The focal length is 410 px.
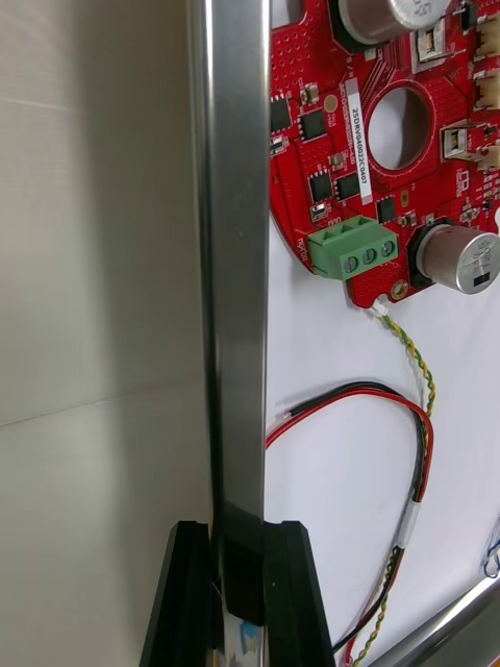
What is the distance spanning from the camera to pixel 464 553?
26.0 cm

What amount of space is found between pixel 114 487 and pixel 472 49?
0.179 m

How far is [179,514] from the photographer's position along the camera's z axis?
0.466ft

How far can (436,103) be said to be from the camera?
132mm

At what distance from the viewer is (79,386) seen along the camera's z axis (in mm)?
110

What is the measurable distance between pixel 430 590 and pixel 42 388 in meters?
0.273

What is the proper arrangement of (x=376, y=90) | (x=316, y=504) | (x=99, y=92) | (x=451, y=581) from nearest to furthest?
(x=99, y=92) → (x=376, y=90) → (x=316, y=504) → (x=451, y=581)

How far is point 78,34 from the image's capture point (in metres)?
0.085

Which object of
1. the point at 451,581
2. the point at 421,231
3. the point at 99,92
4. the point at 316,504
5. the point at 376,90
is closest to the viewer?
the point at 99,92

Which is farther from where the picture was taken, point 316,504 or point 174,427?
point 316,504

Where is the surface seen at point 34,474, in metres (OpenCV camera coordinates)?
(-0.057, 0.039, 0.113)

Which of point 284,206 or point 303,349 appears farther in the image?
point 303,349

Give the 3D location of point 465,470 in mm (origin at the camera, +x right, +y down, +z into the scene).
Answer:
(123, 75, 223)

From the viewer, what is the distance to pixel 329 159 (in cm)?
12.3

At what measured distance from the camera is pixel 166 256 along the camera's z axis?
11.0 centimetres

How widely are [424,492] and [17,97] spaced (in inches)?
9.04

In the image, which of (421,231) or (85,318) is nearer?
(85,318)

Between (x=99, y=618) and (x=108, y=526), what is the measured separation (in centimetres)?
4.0

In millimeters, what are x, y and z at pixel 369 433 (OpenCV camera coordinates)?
(55, 43, 177)

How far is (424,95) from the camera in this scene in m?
0.130

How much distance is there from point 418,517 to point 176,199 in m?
0.207

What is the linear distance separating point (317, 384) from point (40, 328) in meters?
0.096

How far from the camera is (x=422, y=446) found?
7.80 inches
